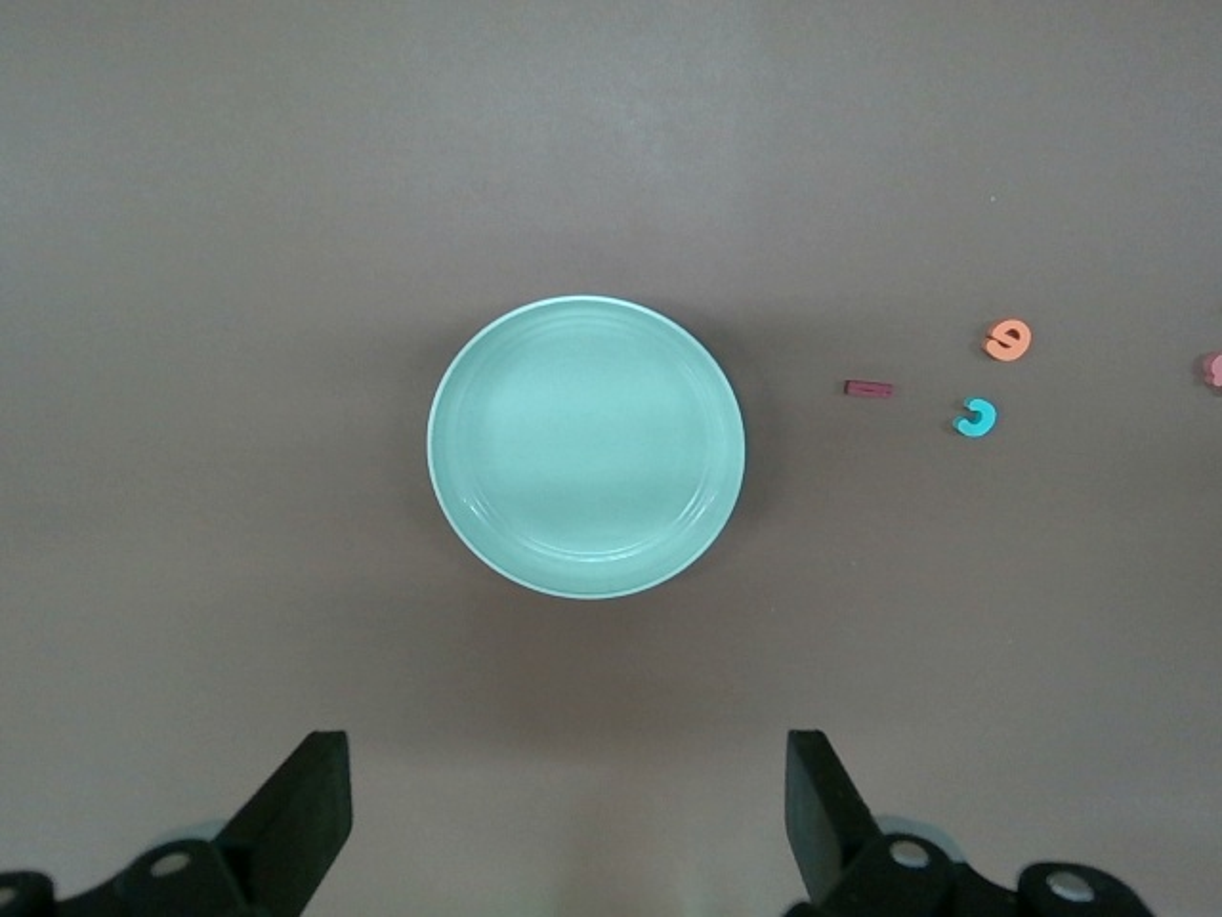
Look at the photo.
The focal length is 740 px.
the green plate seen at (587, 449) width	20 cm.
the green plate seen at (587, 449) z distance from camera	48 cm.
